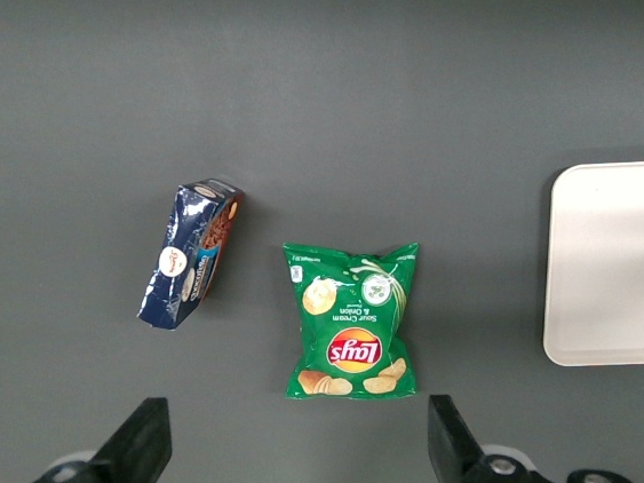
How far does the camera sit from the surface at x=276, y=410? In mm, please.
~609 millimetres
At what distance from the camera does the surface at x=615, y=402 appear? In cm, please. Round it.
~59 centimetres
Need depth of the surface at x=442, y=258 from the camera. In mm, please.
~562 millimetres
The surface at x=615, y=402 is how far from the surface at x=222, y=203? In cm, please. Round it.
~59 centimetres
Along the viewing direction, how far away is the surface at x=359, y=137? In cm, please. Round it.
~54 centimetres
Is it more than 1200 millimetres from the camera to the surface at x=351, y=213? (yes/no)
No
